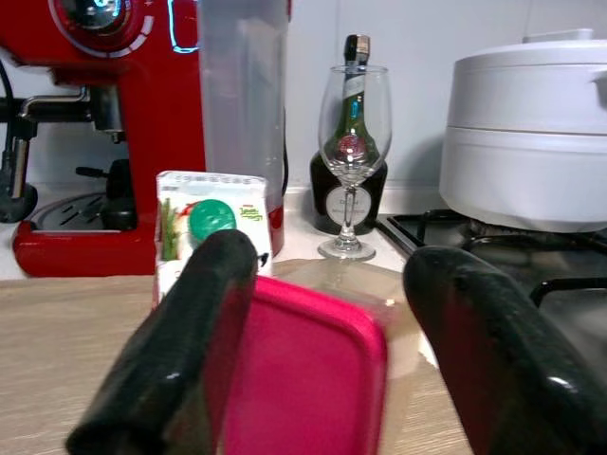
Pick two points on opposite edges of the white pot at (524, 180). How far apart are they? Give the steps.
True size ≈ 9.1 cm
Opposite edges: (522, 228), (527, 133)
Size in pixels = √((527 − 522)² + (228 − 133)²) = 95 px
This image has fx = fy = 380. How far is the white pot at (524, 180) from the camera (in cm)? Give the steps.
Distance = focal length × true size / size in pixels = 380 × 9.1 / 95 = 36.4 cm
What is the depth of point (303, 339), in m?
0.132
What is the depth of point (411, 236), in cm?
46.2
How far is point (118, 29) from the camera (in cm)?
29.6
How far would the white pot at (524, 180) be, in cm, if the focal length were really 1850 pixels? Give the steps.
Distance = focal length × true size / size in pixels = 1850 × 9.1 / 95 = 177.2 cm
